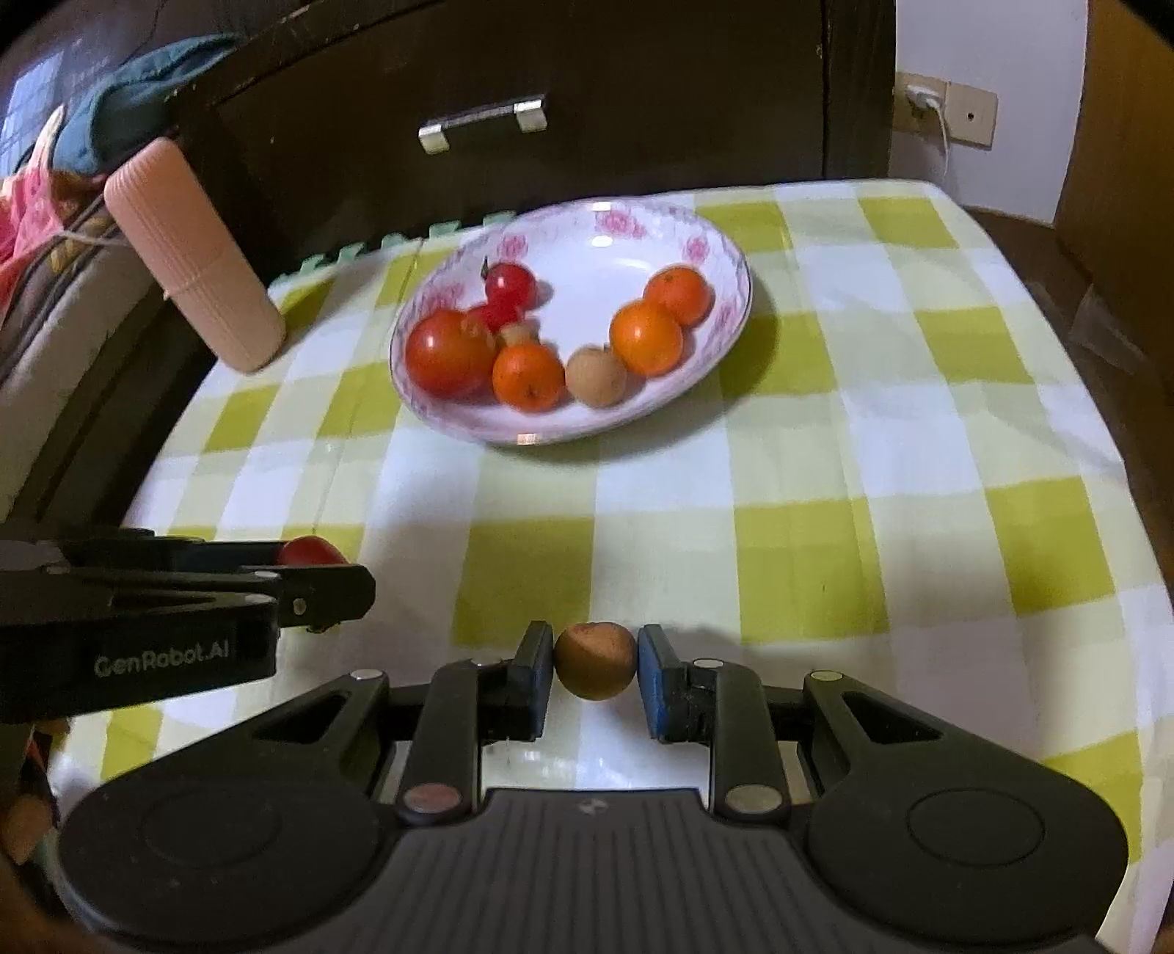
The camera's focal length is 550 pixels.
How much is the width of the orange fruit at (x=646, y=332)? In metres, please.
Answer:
About 0.035 metres across.
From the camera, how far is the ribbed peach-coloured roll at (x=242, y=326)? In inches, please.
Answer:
About 12.1 inches from the camera.
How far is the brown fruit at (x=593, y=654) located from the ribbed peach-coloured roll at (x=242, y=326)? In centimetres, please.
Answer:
They're about 33.7 centimetres apart.
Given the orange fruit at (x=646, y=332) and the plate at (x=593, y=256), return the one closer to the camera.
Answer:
The orange fruit, by the look of it.
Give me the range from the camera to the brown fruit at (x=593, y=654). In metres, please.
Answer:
Around 0.136 metres.
